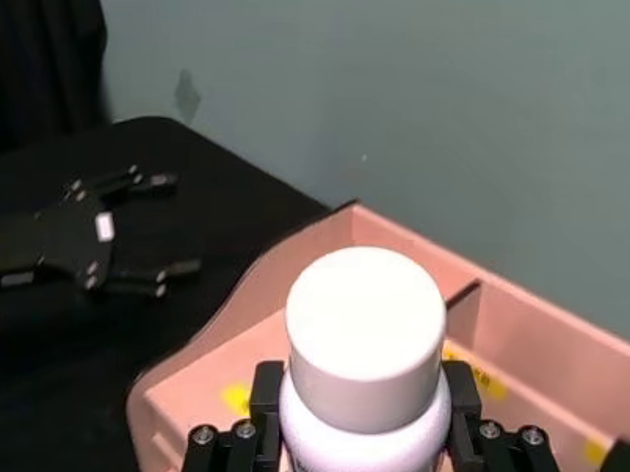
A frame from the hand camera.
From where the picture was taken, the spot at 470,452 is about 14 centimetres away.
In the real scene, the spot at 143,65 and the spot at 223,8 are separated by 25 centimetres, point to point.
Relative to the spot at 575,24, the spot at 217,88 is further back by 37 centimetres.
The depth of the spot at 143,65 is 91 centimetres.
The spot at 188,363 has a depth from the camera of 38 centimetres.
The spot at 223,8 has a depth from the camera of 71 centimetres.
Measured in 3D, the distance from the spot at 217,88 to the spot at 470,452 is 71 centimetres.
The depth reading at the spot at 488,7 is 46 centimetres.
